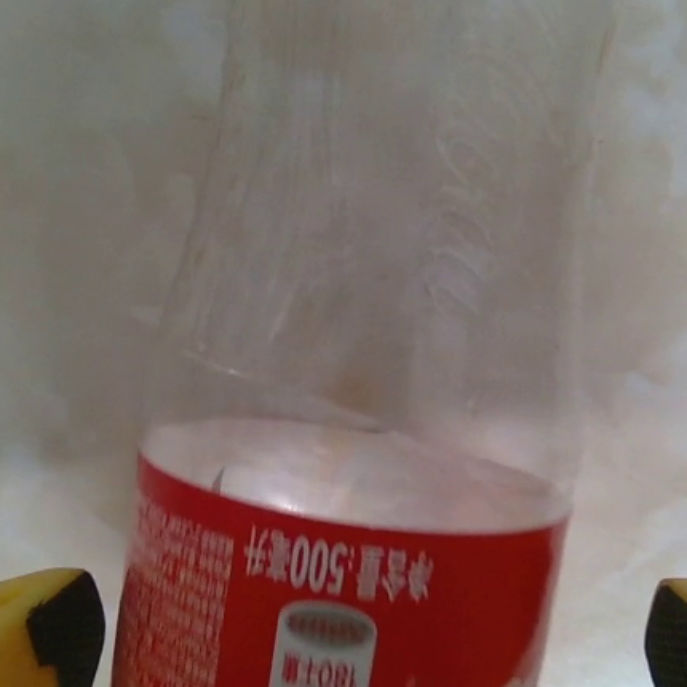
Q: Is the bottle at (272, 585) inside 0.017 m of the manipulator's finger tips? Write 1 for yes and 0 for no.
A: 0
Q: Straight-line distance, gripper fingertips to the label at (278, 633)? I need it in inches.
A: around 1.3 in
